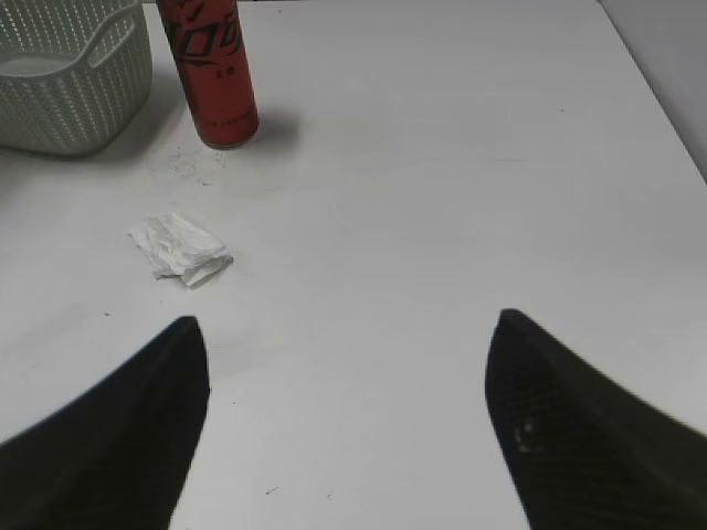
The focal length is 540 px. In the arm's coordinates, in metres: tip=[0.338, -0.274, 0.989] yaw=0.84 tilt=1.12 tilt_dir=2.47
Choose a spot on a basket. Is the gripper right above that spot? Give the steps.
Basket: at (66, 98)
Where the gripper would land: below the image
Offset right in the image ≈ -0.216 m
Offset up in the image ≈ 0.281 m
Image right, in the arm's axes = (cos(yaw), sin(yaw)) = (cos(0.84), sin(0.84)) = (0.667, 0.745)
Image up, in the arm's axes = (-sin(yaw), cos(yaw)) = (-0.745, 0.667)
Move = offset right × image right + offset up × image up = -0.216 × (0.667, 0.745) + 0.281 × (-0.745, 0.667) = (-0.353, 0.027) m
Goal = tip + move = (0.338, -0.274) + (-0.353, 0.027) = (-0.015, -0.247) m
Length of the move = √((-0.353)² + 0.027²) = 0.354 m
Lined up (within 0.02 m)? 0.354 ≥ 0.02, so no
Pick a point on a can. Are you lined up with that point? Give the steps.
Can: at (211, 66)
Where the gripper would land: below the image
Offset right in the image ≈ -0.110 m
Offset up in the image ≈ 0.298 m
Image right, in the arm's axes = (cos(yaw), sin(yaw)) = (cos(0.84), sin(0.84)) = (0.667, 0.745)
Image up, in the arm's axes = (-sin(yaw), cos(yaw)) = (-0.745, 0.667)
Move = offset right × image right + offset up × image up = -0.110 × (0.667, 0.745) + 0.298 × (-0.745, 0.667) = (-0.295, 0.117) m
Goal = tip + move = (0.338, -0.274) + (-0.295, 0.117) = (0.043, -0.157) m
Length of the move = √((-0.295)² + 0.117²) = 0.317 m
Lined up (within 0.02 m)? 0.317 ≥ 0.02, so no
